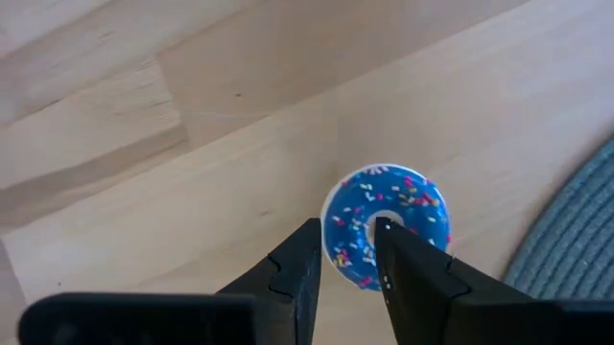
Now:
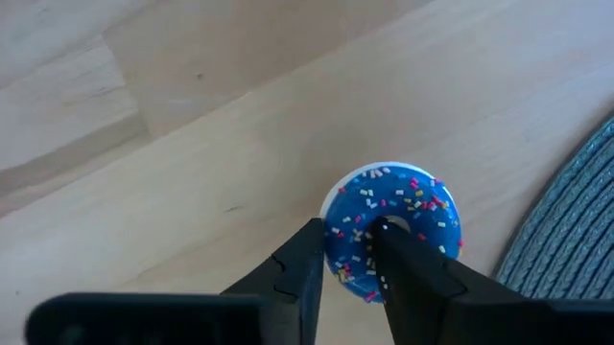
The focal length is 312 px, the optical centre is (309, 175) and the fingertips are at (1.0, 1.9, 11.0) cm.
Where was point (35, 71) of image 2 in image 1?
[92, 86]
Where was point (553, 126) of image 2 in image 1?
[554, 151]
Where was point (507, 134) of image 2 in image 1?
[511, 156]
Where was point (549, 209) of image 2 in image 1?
[551, 225]
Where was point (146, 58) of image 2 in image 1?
[191, 78]
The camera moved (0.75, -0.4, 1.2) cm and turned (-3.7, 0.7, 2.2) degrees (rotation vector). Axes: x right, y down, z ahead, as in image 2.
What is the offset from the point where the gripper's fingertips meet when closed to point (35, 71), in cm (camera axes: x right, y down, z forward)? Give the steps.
Same point in image 1: (92, 86)
Lens distortion: small
Corrected for the turn = (92, 86) rotated by (3.7, -0.7, -2.2) degrees = (78, 72)
Parallax in x = 78 - 35 = 43 px
Pixels from centre = 78 - 309 = -231 px
Depth = (focal length × move right - pixels from centre × move ahead) / parallax = (312 × 0.75 - (-231) × 1.2) / 43 = (234 - (-277.2)) / 43 = 511.2 / 43 = 11.9 cm
Right of the camera ≈ -10.6 cm
Down from the camera ≈ -4.0 cm
Offset = (right, down, depth) - fingertips = (-10.6, -4.0, 11.9) - (1.0, 1.9, 11.0) = (-11.6, -5.9, 0.9) cm
Would the fingertips close on that exact spot? no
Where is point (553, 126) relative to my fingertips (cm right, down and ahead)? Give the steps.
Same point in image 1: (554, 151)
Lens distortion: small
Corrected for the turn = (554, 151) rotated by (3.7, -0.7, -2.2) degrees = (548, 122)
Parallax in x = 548 - 553 = -5 px, too small to triangulate
Depth ≈ 11.0 cm
Right of the camera = (x - centre x) × depth / focal length = (553 - 309) × 11.0 / 312 = 8.6 cm
Down from the camera = (y - centre y) × depth / focal length = (126 - 175) × 11.0 / 312 = -1.7 cm
Offset = (right, down, depth) - fingertips = (8.6, -1.7, 11.0) - (1.0, 1.9, 11.0) = (7.6, -3.6, 0.0) cm
Would the fingertips close on that exact spot? no
